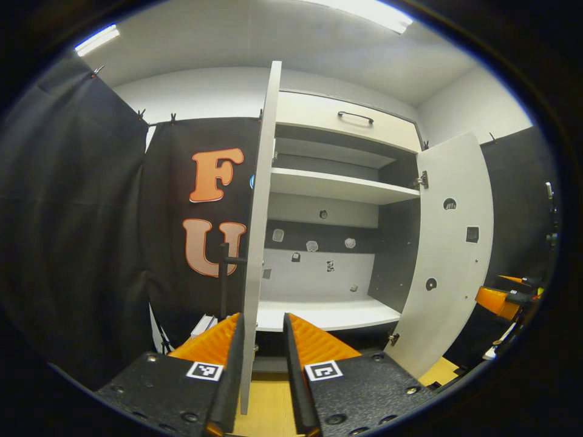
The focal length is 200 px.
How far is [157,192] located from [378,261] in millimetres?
1155

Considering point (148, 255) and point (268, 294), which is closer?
point (268, 294)

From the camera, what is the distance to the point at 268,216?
2.383 ft

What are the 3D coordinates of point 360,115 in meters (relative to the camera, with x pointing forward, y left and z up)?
(0.502, -0.227, 0.360)

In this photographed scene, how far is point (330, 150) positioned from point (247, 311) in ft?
2.095

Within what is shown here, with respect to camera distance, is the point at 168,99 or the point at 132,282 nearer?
the point at 132,282

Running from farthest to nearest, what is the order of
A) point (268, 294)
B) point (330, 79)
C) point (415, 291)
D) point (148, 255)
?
point (330, 79) > point (148, 255) > point (268, 294) > point (415, 291)

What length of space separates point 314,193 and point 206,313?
0.899 m

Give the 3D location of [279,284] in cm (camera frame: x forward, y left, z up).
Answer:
(72.4, 4.3, -29.5)

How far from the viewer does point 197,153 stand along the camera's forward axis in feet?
3.017

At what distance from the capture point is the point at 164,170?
878 mm

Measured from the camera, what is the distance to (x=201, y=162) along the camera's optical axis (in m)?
0.919

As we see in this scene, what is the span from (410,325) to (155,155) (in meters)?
1.475

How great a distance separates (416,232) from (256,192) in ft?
1.858

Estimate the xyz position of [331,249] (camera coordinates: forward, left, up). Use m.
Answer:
(0.761, -0.165, -0.141)

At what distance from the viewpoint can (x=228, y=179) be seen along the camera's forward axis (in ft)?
3.056

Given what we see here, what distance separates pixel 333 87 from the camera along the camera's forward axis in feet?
4.108

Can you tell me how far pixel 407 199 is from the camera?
59.8cm

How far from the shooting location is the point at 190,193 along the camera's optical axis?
89.8 cm

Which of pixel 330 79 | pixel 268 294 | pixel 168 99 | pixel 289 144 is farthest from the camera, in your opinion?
pixel 330 79

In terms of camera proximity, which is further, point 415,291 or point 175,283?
point 175,283

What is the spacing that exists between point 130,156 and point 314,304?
3.964 ft

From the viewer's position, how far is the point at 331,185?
1.756ft
